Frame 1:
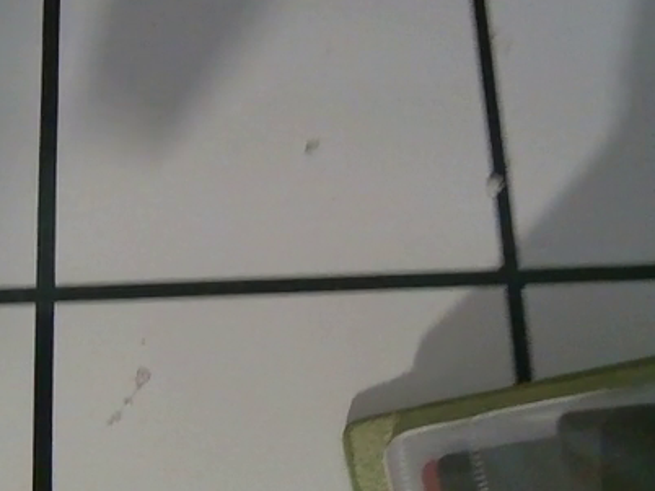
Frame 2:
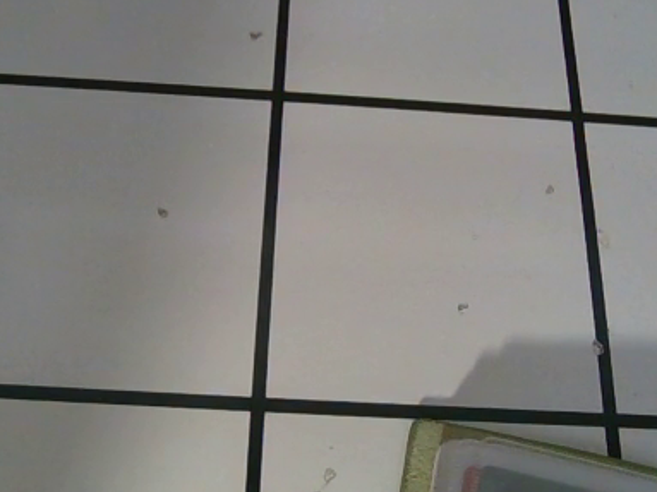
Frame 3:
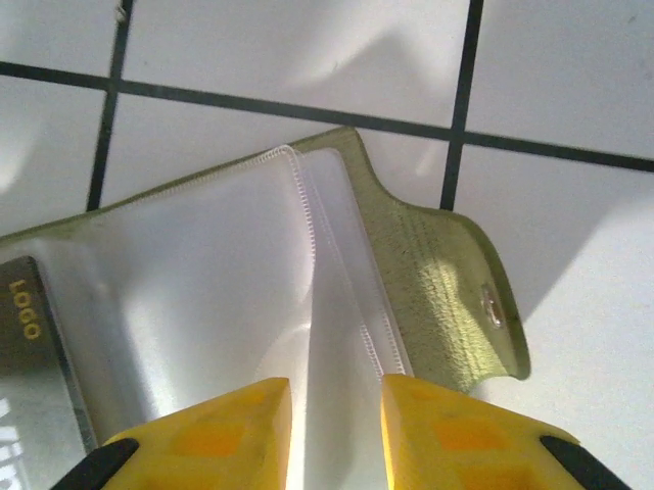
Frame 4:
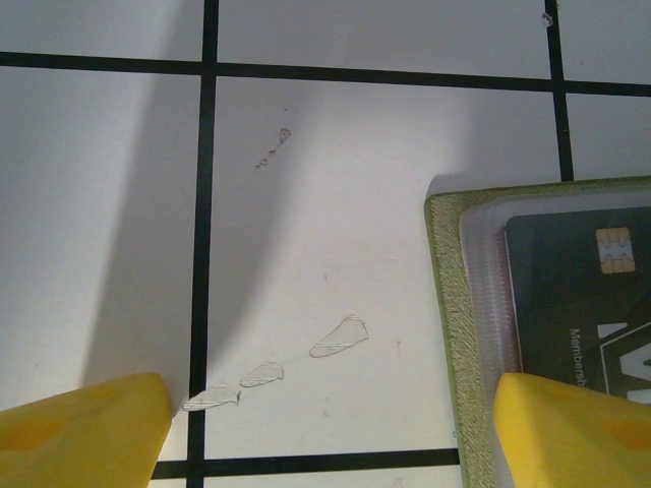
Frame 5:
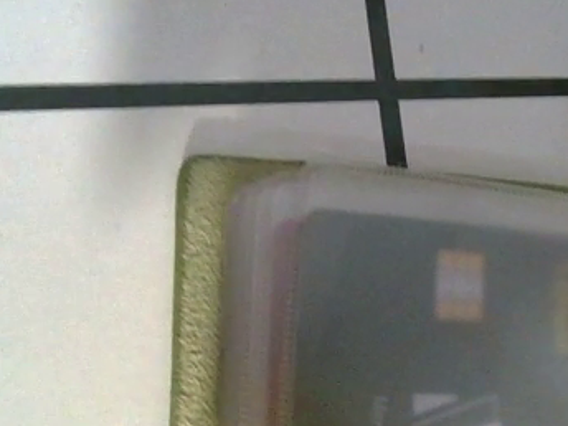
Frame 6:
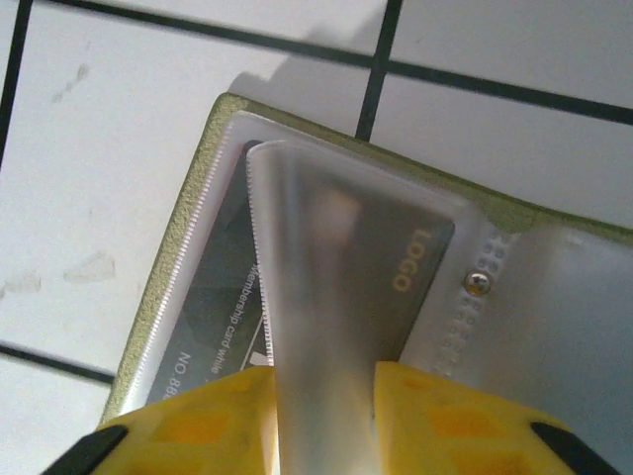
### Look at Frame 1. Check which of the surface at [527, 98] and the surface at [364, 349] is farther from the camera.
The surface at [527, 98].

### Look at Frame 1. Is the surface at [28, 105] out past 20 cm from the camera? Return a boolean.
False

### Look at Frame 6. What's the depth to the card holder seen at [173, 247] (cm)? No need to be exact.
11 cm.

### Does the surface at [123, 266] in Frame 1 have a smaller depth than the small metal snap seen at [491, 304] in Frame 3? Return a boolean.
False

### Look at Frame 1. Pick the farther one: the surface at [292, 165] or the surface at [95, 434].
The surface at [292, 165].

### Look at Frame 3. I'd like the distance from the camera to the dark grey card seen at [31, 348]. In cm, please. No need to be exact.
10 cm.

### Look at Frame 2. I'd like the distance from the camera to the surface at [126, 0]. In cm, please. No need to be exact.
23 cm.

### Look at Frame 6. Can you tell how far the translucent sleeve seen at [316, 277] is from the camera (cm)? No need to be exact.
9 cm.

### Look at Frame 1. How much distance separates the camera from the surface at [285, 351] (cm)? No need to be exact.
13 cm.

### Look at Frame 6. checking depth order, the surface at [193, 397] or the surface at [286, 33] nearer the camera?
The surface at [193, 397].

